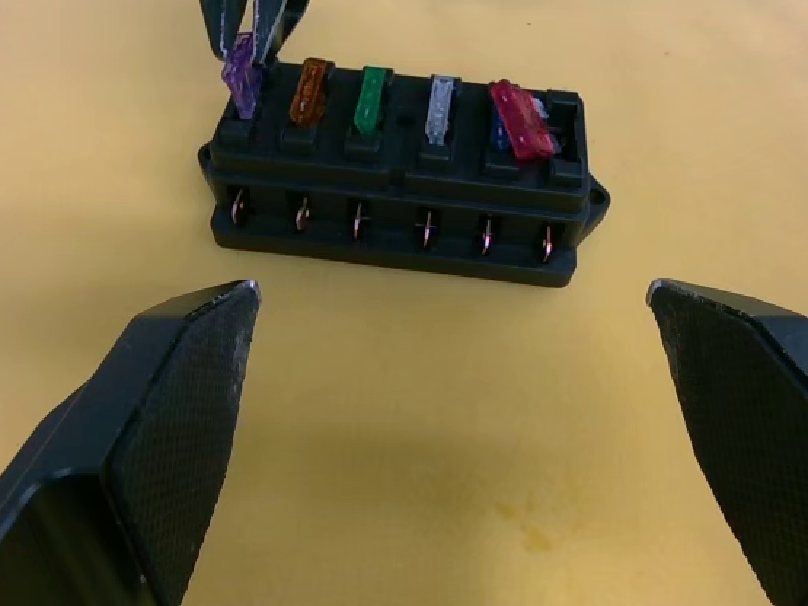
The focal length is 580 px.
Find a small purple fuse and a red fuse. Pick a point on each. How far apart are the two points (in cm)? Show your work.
Small purple fuse: at (242, 77), depth: about 13.2 cm
Red fuse: at (533, 143), depth: about 13.5 cm
Gap in the image plane: about 6.9 cm
Depth gap = 13.5 - 13.2 = 0.3 cm
Distance = sqrt(gap in the image plane^2 + depth gap^2) = sqrt(6.9^2 + 0.3^2) = 6.9 cm
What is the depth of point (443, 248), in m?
0.149
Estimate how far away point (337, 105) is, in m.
0.149
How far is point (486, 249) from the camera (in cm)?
14.6
